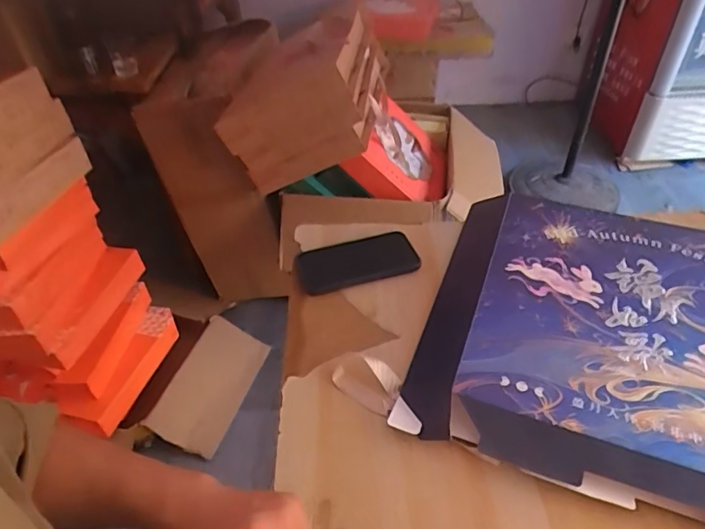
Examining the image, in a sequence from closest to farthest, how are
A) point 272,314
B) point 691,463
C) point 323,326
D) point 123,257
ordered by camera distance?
point 691,463, point 323,326, point 123,257, point 272,314

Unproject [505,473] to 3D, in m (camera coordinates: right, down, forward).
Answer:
(0.138, 0.189, 0.465)

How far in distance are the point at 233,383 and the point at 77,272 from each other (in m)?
0.465

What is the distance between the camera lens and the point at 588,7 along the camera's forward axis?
1399 mm

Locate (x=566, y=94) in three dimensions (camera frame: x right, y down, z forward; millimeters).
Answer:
(780, -618, 1877)

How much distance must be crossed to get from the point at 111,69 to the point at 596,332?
1.167 m

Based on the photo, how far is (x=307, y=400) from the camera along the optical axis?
0.546 m

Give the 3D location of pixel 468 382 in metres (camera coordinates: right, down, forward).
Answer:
(0.114, 0.117, 0.508)

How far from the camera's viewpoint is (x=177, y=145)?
4.017 ft

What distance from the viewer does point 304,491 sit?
0.470 meters

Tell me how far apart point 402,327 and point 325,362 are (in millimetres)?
102

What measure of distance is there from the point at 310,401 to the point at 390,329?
5.08 inches

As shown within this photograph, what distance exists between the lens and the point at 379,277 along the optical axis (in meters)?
0.669

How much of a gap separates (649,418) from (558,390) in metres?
0.080

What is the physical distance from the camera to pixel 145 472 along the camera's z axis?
0.455 metres

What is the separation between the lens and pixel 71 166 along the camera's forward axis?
1.071 meters

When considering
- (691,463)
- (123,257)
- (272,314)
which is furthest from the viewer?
(272,314)

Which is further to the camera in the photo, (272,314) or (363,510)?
(272,314)

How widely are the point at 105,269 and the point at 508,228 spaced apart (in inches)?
37.58

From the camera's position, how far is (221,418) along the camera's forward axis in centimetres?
128.6

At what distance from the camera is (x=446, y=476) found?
1.542ft

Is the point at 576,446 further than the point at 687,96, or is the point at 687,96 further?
the point at 687,96

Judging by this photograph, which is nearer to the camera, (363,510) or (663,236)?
(363,510)
